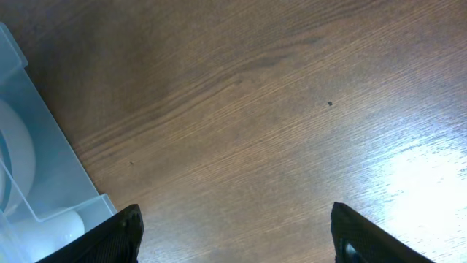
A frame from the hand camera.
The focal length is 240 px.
Given the gripper's current pointing direction, how far ahead of the fingertips is the container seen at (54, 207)? Measure in mm. Answer in a sentence.
=> For the fingertips to be even with the container, the arm must advance 191 mm.
Camera view: the container left or right of the gripper? Answer in a sentence.
=> Measured against the claw, the container lies left.
